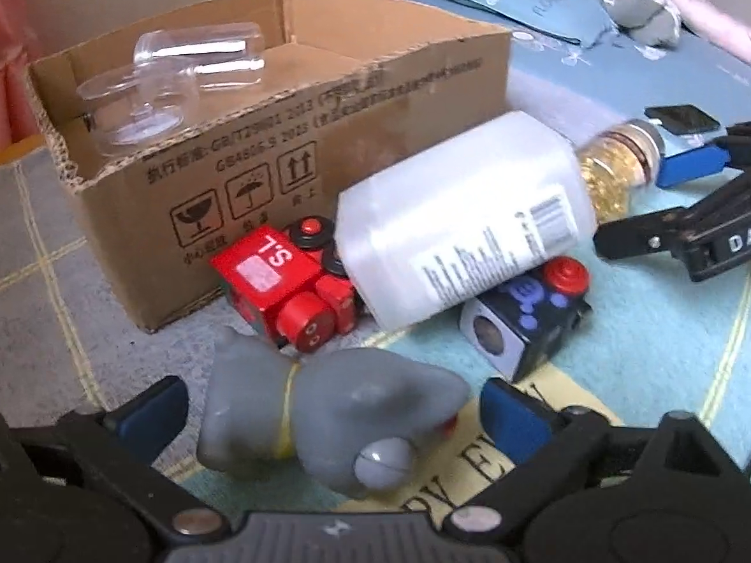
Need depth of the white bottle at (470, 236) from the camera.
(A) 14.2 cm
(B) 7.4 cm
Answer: A
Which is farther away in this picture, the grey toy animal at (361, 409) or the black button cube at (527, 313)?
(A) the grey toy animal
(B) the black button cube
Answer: B
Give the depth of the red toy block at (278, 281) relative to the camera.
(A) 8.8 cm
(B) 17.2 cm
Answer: B
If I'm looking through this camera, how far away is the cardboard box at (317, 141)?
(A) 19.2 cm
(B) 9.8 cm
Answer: A
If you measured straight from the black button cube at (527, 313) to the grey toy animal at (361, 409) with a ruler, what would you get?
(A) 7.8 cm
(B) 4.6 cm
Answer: A
